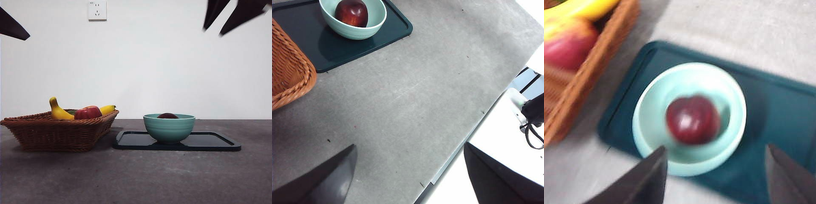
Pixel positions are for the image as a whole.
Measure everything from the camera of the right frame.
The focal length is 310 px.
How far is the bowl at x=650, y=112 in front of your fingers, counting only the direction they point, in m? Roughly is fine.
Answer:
About 0.21 metres along the axis.
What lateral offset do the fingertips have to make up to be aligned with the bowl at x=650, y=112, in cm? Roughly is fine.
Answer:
7 centimetres left, more or less.
